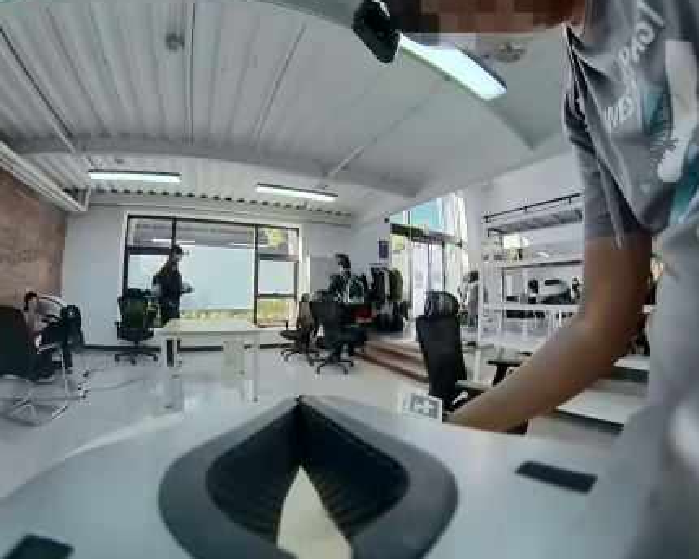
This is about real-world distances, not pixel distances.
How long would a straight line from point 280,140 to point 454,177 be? It comes to 279.5 centimeters.
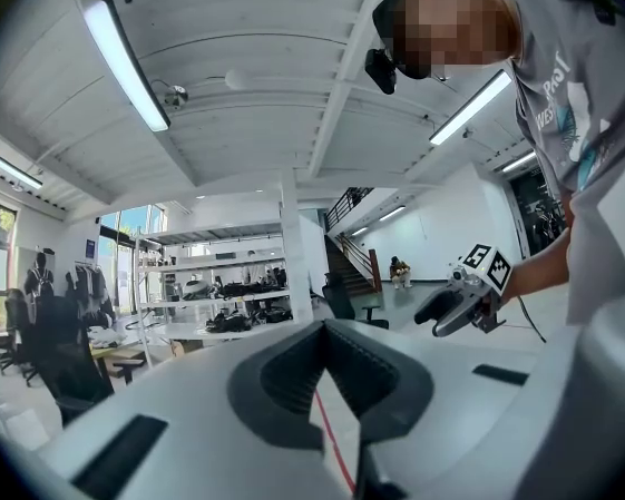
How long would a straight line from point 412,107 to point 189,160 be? It comes to 349.3 centimeters.
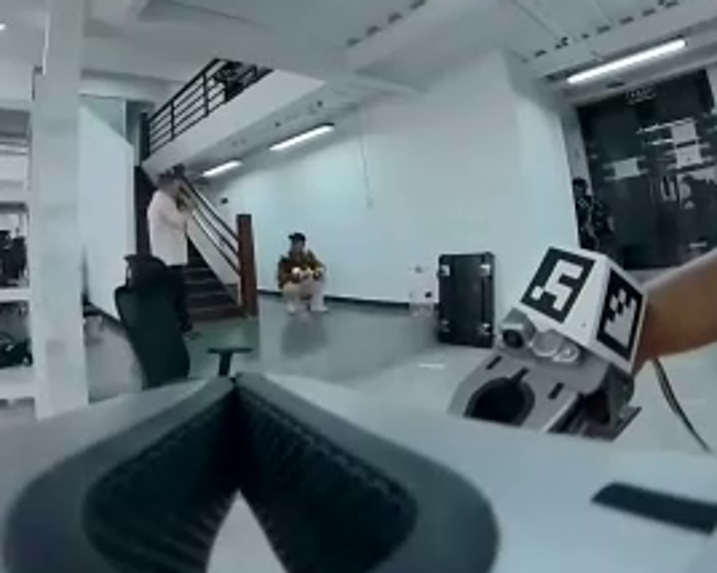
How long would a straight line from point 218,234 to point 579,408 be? It comes to 415.6 centimeters.
